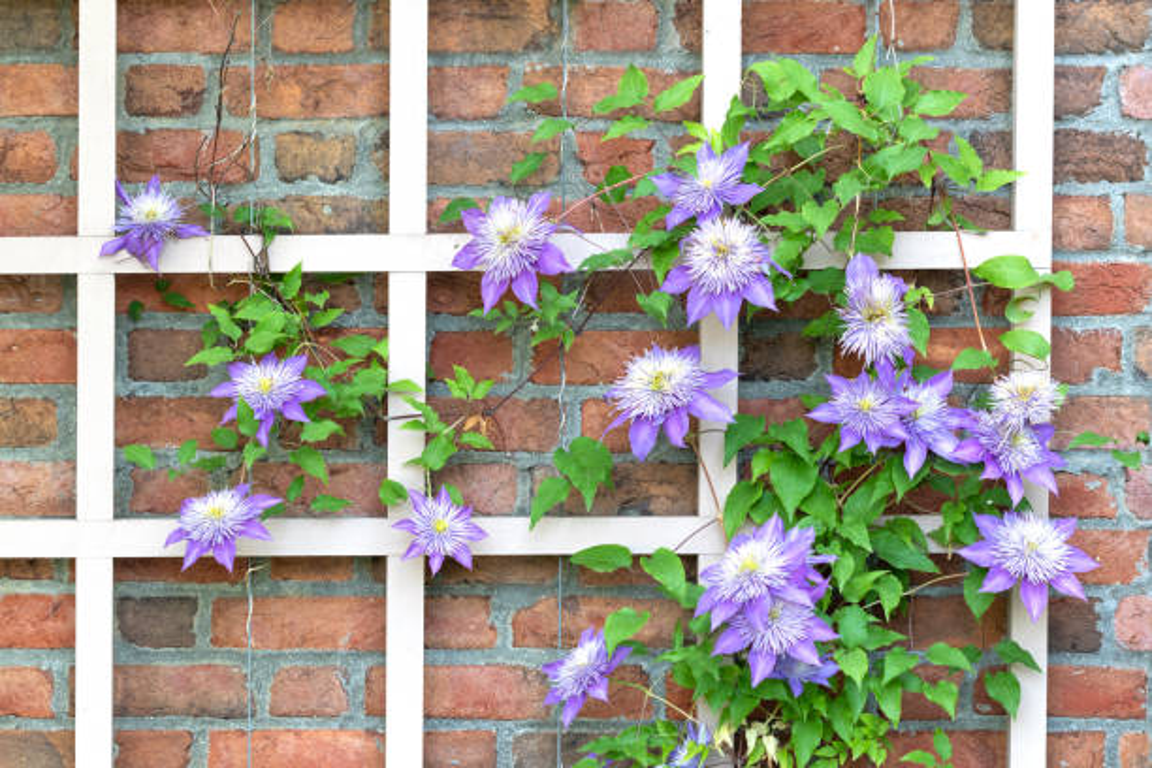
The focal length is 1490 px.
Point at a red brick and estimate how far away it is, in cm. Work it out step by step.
Position in the image: (302, 624)
Opposite edges: (213, 622), (383, 624)
Span in the image = sqrt((383 - 213)^2 + (624 - 622)^2) = 170 px
Real span ≈ 19.7 cm
Depth = focal length * real span / span in the image = 1490 * 19.7 / 170 = 172.7 cm
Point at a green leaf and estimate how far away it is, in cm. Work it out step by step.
Position in the image: (586, 467)
Opposite edges: (573, 441), (595, 496)
Span in the image = sqrt((595 - 573)^2 + (496 - 441)^2) = 59 px
Real span ≈ 6.6 cm
Depth = focal length * real span / span in the image = 1490 * 6.6 / 59 = 166.7 cm
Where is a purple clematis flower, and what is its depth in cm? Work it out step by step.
Position in the image: (1028, 558)
Opposite edges: (966, 546), (1098, 567)
Span in the image = sqrt((1098 - 966)^2 + (567 - 546)^2) = 134 px
Real span ≈ 14.5 cm
Depth = focal length * real span / span in the image = 1490 * 14.5 / 134 = 161.2 cm
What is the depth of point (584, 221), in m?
1.712
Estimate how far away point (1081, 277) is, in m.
1.711
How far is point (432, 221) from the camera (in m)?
1.735
